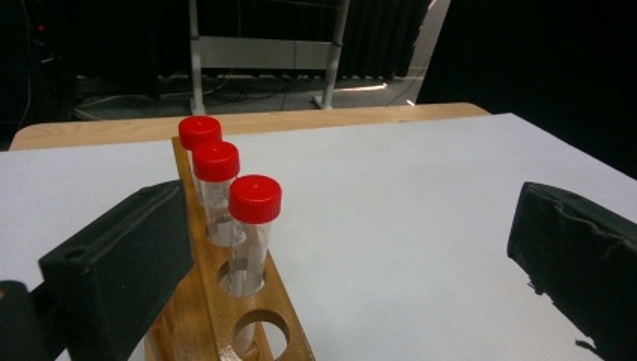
The estimated width of the red cap seen at [256, 190] is 2.0 cm.
The segment joining the wooden tube rack seen at [205, 316] and the red cap seen at [256, 190] has a length of 6.3 cm.
The wooden tube rack seen at [205, 316] has a depth from the camera of 14.3 cm.
